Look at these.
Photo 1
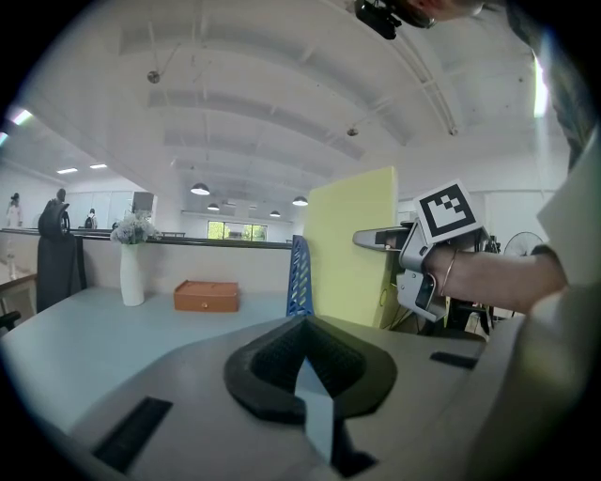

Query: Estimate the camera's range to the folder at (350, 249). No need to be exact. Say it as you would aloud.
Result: twenty-six centimetres
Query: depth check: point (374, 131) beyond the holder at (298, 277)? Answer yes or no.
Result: yes
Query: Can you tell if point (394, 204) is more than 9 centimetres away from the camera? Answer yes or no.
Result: yes
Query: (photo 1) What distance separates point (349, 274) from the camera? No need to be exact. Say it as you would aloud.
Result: twenty-five centimetres
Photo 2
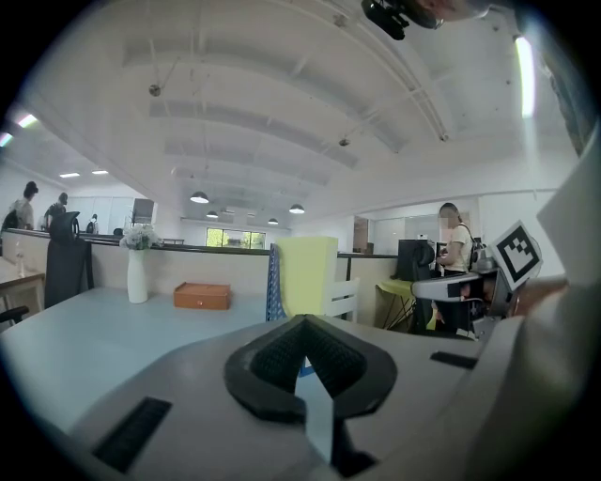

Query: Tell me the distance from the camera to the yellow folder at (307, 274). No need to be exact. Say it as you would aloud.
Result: thirty-two centimetres
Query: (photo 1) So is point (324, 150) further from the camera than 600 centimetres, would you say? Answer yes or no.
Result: no
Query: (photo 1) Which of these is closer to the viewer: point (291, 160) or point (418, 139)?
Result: point (418, 139)
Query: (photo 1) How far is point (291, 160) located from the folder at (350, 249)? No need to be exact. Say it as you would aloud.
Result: four hundred forty-six centimetres
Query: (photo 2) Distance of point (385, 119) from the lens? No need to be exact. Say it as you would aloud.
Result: one hundred ninety-nine centimetres
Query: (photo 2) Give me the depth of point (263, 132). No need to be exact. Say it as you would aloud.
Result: two hundred sixty-five centimetres
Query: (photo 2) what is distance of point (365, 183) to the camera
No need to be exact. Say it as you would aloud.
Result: three hundred fifty-four centimetres
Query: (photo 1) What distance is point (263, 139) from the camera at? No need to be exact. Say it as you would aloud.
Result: three hundred twelve centimetres
